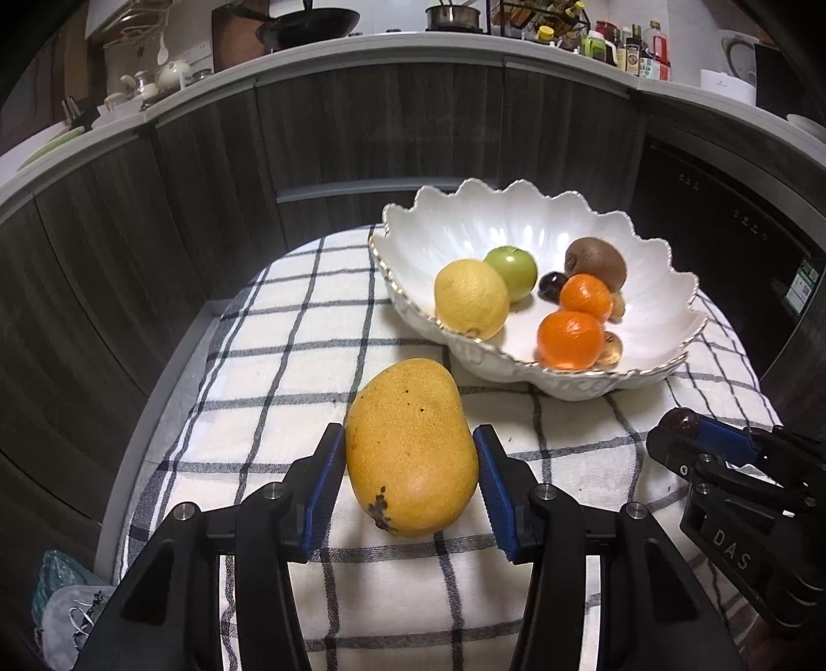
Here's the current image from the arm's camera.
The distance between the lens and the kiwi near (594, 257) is 24.0 cm.
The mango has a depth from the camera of 9.8 cm.
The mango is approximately 4.4 cm in width.
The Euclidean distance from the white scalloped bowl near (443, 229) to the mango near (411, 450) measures 26.6 cm.
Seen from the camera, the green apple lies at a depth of 23.6 cm.
